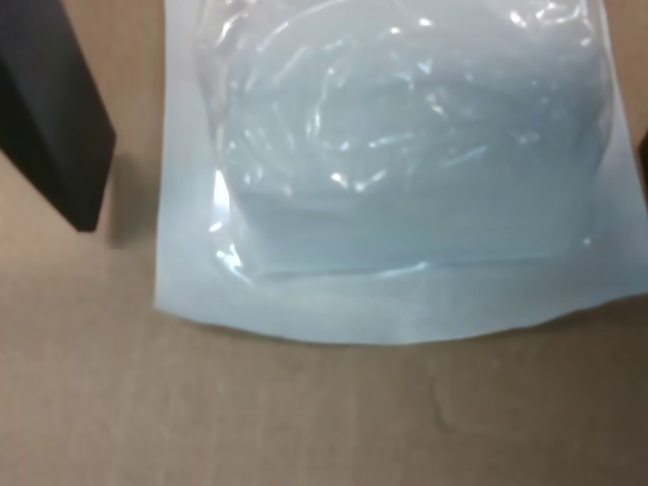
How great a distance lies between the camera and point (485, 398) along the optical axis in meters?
0.107

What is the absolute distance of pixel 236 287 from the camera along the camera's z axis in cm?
11.2

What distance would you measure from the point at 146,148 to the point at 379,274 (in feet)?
0.142

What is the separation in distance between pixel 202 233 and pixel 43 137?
2.6 cm

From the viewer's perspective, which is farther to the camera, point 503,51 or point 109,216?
point 109,216

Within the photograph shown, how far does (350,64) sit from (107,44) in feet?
0.180

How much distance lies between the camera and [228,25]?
0.329 feet

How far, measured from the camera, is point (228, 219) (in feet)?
0.366

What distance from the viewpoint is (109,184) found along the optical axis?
4.82 inches

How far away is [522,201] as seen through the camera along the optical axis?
0.328 ft

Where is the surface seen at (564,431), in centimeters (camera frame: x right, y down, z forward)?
(3.3, 2.6, 10.5)

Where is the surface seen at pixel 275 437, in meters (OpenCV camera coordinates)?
(-0.007, 0.027, 0.108)

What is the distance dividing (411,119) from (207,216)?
0.036 m

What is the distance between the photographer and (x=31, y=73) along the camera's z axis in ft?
0.307

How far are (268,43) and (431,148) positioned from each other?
24mm

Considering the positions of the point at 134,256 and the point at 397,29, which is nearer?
the point at 397,29

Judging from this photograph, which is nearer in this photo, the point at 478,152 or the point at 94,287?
the point at 478,152

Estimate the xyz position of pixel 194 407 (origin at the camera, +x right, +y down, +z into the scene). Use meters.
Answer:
(-0.018, 0.023, 0.110)

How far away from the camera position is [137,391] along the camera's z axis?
0.365 feet

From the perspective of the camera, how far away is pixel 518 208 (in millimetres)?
101

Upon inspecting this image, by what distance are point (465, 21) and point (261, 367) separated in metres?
0.055
